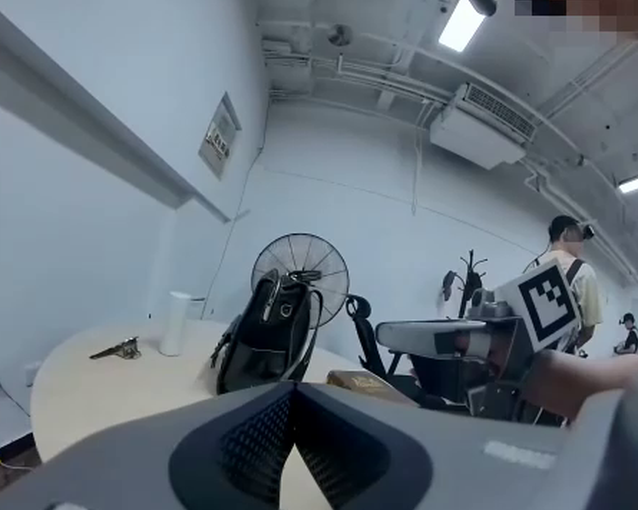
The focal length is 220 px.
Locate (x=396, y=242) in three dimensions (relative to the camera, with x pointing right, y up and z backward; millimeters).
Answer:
(753, 126, -2092)

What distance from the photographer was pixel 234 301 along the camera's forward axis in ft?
6.117

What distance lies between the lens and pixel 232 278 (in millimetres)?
1892

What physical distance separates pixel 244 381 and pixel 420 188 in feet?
7.848

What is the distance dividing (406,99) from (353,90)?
588 mm

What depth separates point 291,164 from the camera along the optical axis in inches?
83.28

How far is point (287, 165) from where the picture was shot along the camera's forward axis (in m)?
2.109

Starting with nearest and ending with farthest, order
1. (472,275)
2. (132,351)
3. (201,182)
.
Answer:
1. (132,351)
2. (201,182)
3. (472,275)

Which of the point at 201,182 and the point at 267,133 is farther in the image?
the point at 267,133

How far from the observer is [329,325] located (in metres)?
1.934

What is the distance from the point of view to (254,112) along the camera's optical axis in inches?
70.85

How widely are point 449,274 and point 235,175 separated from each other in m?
2.141

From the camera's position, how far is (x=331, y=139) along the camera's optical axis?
2.184m

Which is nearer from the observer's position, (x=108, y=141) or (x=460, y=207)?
(x=108, y=141)

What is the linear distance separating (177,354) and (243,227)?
64.61 inches

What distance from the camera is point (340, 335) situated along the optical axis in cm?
193.1

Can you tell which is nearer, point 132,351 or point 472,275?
point 132,351

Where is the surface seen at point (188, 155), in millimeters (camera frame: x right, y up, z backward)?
(-727, 595, -1070)

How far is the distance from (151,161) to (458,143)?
2616 mm

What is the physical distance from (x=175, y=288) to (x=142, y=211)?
2.031ft

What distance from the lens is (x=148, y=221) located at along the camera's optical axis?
1.022 m

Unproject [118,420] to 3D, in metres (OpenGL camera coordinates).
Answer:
(-0.294, -0.241, -0.182)

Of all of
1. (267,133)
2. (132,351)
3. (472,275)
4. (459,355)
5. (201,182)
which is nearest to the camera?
(459,355)
